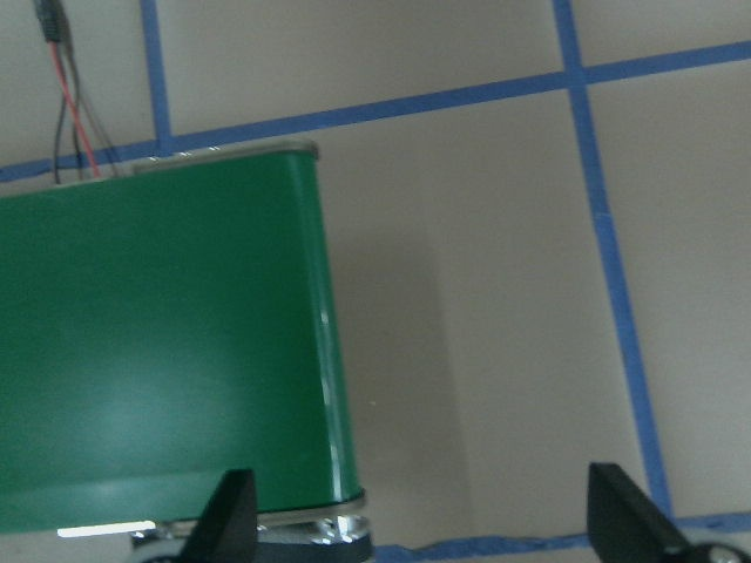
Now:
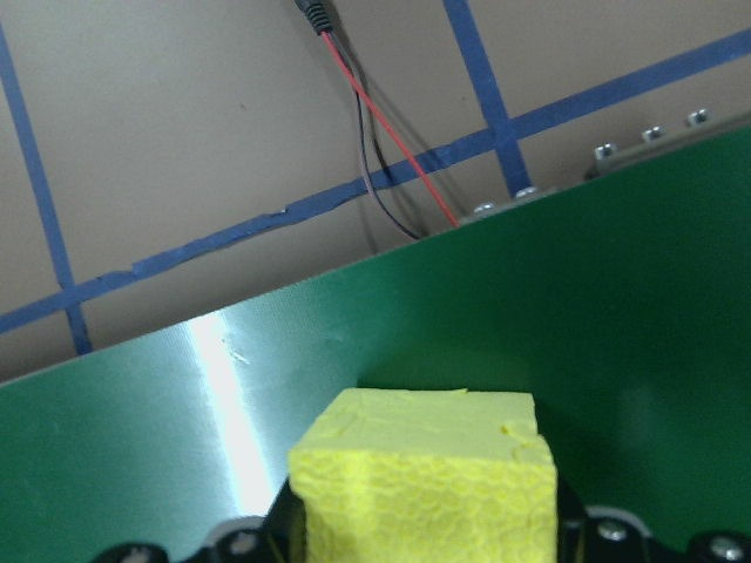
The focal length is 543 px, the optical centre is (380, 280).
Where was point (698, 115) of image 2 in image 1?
hidden
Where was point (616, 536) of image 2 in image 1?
on the gripper
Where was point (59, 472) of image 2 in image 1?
out of view
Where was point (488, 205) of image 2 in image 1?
hidden
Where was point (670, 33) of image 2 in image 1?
[289, 99]
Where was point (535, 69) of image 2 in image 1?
[197, 104]
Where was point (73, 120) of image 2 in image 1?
out of view
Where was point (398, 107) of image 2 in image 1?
[97, 109]
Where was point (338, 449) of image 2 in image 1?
out of view
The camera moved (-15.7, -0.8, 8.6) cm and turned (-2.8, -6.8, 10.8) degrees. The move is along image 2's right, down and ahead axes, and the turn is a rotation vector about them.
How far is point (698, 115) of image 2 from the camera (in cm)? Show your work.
Same point in image 1: hidden, so can't triangulate
Estimated depth ≈ 22.3 cm
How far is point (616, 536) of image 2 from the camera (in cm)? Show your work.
Same point in image 1: it moves with the camera, so can't triangulate
Estimated depth ≈ 10.7 cm
